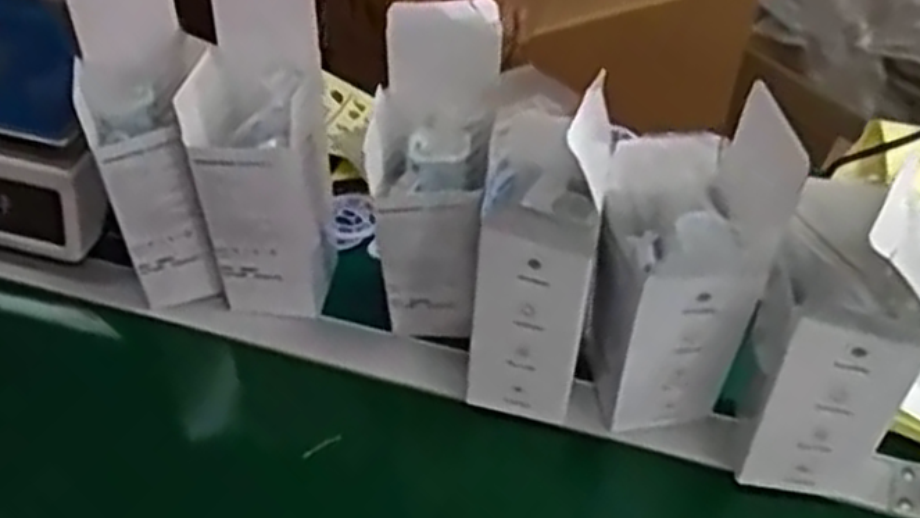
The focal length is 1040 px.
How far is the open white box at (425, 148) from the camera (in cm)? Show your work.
Edges: (444, 2), (406, 336)
Physical span ≈ 22.6 cm
Apparent span = √((444 - 406)² + (336 - 2)²) = 336 px
Depth = focal length · physical span / apparent span = 1040 · 22.6 / 336 = 70.0 cm
